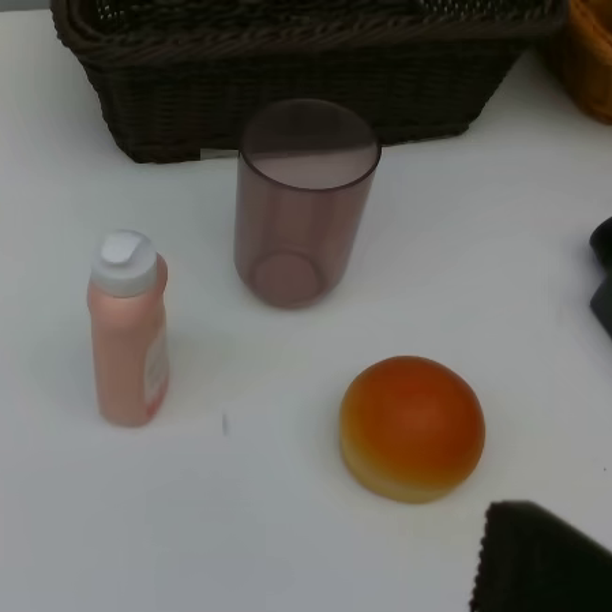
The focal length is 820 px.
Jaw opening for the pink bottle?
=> About 34 mm
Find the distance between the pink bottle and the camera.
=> About 352 mm
